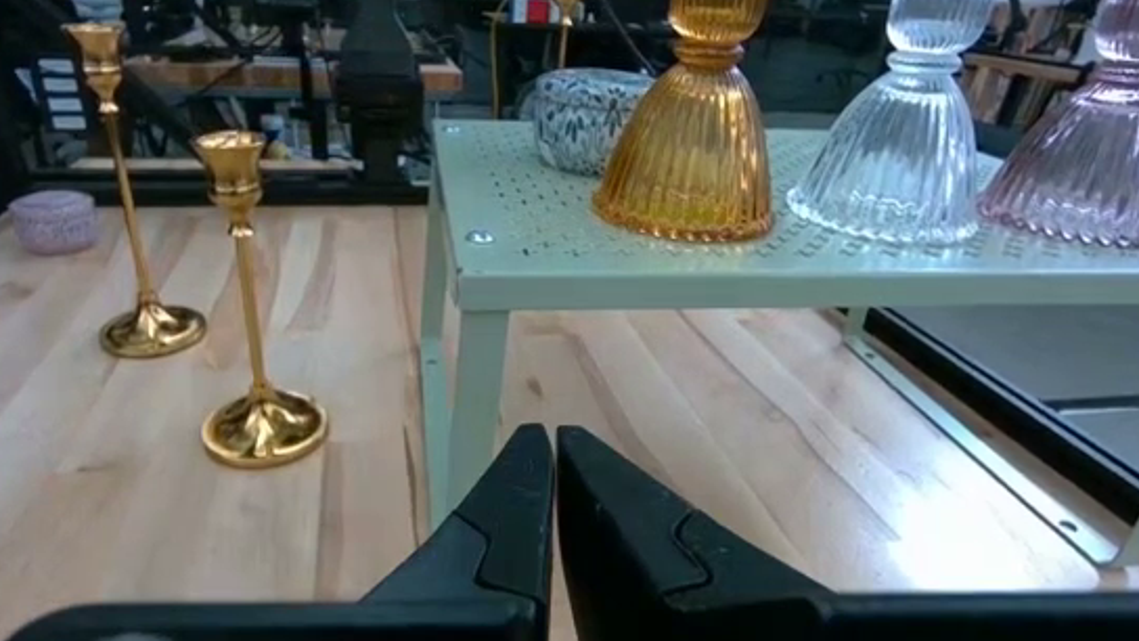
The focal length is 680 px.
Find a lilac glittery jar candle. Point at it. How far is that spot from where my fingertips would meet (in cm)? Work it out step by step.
Where the fingertips would meet: pixel (565, 465), depth ≈ 10.9 cm
Lilac glittery jar candle: pixel (55, 220), depth ≈ 55.7 cm
Ahead = object depth - fingertip depth = 55.7 - 10.9 = 44.8 cm
Right of the fingertips ≈ -37.7 cm
Down from the fingertips ≈ -12.5 cm
Total distance = √(ahead² + right² + down²) = √(44.8² + (-37.7)² + (-12.5)²) = 59.9 cm
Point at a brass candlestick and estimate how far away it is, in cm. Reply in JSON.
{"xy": [158, 329], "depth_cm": 44.8}
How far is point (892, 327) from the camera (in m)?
0.508
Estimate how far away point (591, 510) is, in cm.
8.0
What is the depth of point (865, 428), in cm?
41.0
